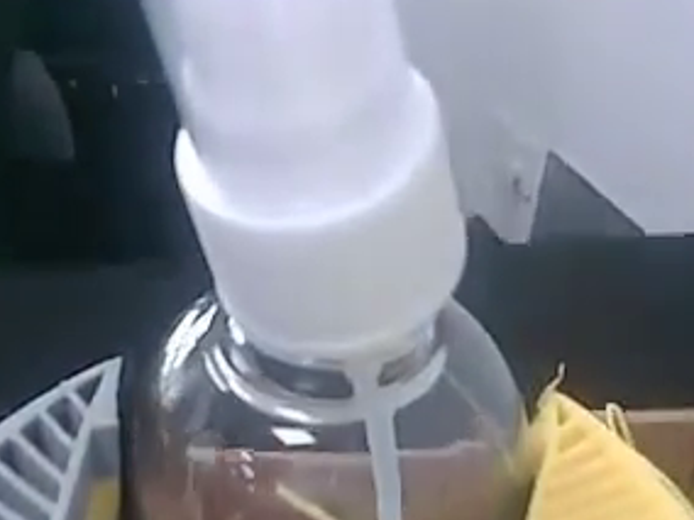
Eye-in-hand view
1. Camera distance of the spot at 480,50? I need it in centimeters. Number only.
171.4
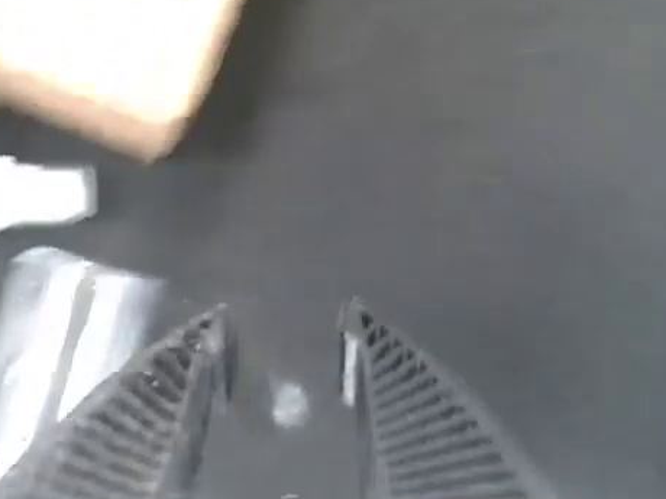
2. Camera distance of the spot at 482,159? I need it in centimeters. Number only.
26.5
